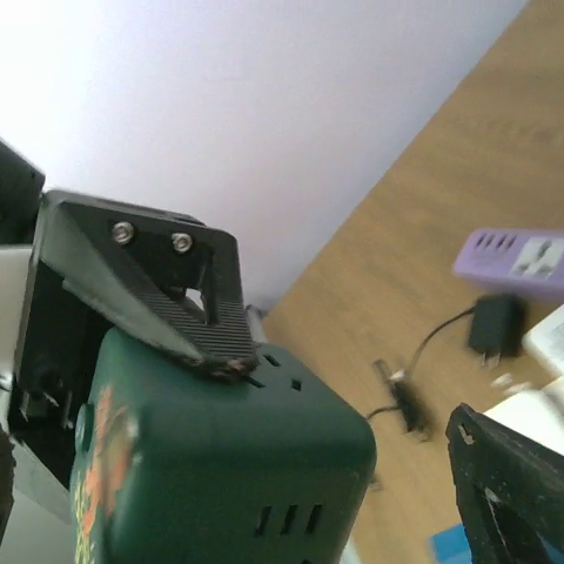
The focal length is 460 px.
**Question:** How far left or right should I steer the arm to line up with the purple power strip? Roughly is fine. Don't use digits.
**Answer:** right: two hundred fifty-two millimetres

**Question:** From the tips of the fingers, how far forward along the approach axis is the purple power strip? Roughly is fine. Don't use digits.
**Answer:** two hundred fifty-nine millimetres

